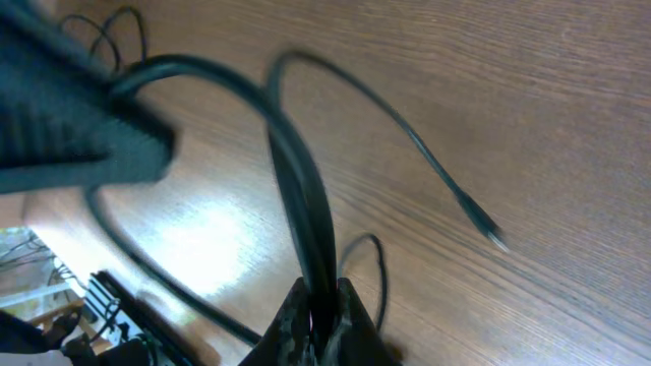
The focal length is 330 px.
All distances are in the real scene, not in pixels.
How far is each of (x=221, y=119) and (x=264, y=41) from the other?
123 mm

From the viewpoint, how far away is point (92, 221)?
2.092ft

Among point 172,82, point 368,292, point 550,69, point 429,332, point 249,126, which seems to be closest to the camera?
point 550,69

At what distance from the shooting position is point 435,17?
325 millimetres

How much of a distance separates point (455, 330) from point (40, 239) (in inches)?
34.79

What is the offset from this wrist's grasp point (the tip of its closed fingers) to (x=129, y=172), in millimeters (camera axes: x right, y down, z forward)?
(-56, -38, 1)

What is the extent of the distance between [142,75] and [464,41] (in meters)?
0.31

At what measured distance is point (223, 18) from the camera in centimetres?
46.2

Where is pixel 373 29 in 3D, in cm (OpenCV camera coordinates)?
(5.5, -16.4, 35.6)

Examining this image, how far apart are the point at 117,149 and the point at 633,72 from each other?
35.0 cm

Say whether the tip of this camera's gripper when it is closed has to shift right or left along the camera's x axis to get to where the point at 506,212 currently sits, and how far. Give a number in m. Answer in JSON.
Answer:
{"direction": "right", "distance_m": 0.167}

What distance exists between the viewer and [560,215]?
278 mm

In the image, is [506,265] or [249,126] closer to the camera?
[506,265]

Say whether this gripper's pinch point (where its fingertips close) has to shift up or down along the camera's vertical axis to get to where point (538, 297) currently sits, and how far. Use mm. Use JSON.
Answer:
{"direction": "down", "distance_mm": 67}

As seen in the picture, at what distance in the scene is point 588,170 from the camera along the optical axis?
269 millimetres

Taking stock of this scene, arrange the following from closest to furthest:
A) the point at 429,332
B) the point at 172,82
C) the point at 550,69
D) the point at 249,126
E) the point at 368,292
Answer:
the point at 550,69 → the point at 429,332 → the point at 368,292 → the point at 249,126 → the point at 172,82

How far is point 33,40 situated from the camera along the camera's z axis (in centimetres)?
8.2

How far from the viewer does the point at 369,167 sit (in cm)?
36.1

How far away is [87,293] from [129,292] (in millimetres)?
101

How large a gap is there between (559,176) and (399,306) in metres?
0.20

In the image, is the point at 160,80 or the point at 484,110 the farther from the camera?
the point at 160,80

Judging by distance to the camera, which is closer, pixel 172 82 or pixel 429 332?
pixel 429 332

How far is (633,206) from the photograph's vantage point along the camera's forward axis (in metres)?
0.26

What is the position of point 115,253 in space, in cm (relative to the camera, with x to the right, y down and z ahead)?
(-37.9, 13.2, 59.9)

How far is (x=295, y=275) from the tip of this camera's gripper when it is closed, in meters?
0.33

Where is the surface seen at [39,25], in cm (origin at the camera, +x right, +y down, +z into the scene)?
(-7.4, -4.1, 8.6)

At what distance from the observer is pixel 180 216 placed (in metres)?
0.51
